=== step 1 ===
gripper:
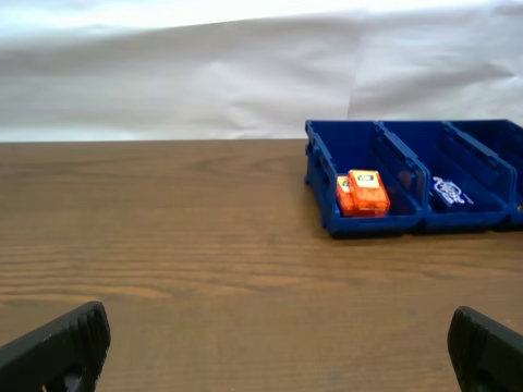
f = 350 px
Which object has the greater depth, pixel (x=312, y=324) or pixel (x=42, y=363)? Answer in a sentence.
Looking at pixel (x=312, y=324) and pixel (x=42, y=363), the one further back is pixel (x=312, y=324).
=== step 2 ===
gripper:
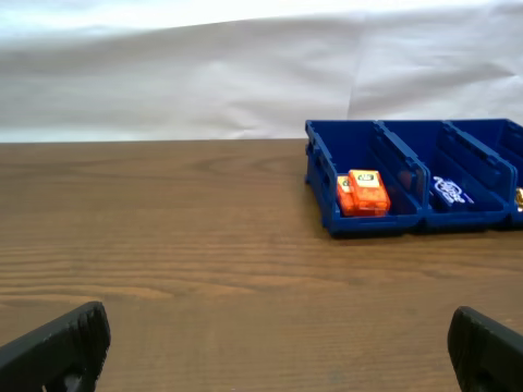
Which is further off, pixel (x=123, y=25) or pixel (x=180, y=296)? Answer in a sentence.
Given pixel (x=123, y=25) and pixel (x=180, y=296), the farther one from the lens is pixel (x=123, y=25).
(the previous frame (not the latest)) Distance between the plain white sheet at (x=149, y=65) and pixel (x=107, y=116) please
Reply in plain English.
Straight-line distance, the plain white sheet at (x=149, y=65) to pixel (x=107, y=116): 4.4 inches.
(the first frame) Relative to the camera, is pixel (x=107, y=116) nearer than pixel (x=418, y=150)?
no
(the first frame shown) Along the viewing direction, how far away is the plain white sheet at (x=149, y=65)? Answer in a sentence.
The camera is separated from the plain white sheet at (x=149, y=65) by 21.2 inches.
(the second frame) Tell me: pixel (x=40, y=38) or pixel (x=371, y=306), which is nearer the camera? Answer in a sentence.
Between pixel (x=40, y=38) and pixel (x=371, y=306), the one that comes first in depth is pixel (x=371, y=306).
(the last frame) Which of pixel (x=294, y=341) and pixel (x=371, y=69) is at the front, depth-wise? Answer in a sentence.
The nearer to the camera, of pixel (x=294, y=341) and pixel (x=371, y=69), is pixel (x=294, y=341).
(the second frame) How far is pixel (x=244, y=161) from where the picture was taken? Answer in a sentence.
The distance between the lens and pixel (x=244, y=161) is 21.4 inches.
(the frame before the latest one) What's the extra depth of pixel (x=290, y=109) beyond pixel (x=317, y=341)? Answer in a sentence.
The front-to-back separation from pixel (x=317, y=341) back to pixel (x=290, y=109) is 11.8 inches.
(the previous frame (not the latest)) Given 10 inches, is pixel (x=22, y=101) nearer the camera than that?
no
